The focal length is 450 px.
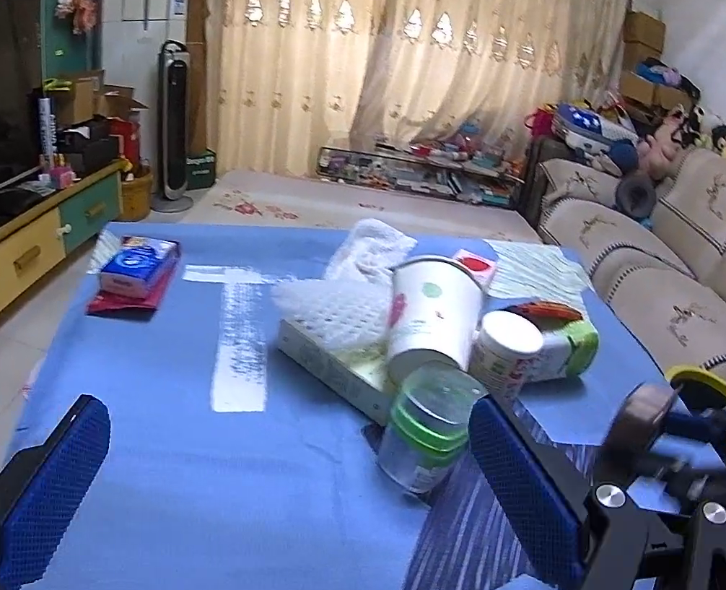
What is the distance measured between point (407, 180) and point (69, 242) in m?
1.885

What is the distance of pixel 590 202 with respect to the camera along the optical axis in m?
1.989

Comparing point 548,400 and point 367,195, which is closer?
point 548,400

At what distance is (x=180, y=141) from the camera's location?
2.254 metres

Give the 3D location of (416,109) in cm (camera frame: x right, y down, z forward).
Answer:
(39.2, -122.2, 277.9)

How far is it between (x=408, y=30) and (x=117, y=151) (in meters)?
1.925

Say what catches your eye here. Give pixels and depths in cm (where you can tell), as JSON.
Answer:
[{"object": "blue table", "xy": [216, 527], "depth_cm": 22.3}, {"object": "sofa", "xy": [722, 267]}, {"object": "white tub", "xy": [505, 346], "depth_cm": 28.4}, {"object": "tissue pack", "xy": [141, 267], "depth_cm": 38.5}, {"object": "flat box", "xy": [332, 361], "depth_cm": 33.0}, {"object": "paper cup", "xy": [433, 310], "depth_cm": 29.5}]

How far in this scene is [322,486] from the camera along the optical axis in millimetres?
264

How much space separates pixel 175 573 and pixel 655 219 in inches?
97.26

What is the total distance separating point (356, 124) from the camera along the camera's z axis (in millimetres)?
2834

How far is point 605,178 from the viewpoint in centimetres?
208.5

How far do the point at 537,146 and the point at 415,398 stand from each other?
2664mm

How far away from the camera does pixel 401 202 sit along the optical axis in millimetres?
2425

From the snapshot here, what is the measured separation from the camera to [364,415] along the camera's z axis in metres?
0.323

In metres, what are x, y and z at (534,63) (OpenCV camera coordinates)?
(1.211, -1.500, 2.536)

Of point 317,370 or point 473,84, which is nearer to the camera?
point 317,370

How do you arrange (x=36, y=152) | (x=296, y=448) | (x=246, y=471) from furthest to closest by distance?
(x=36, y=152) → (x=296, y=448) → (x=246, y=471)

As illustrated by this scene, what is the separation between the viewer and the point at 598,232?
5.659 ft
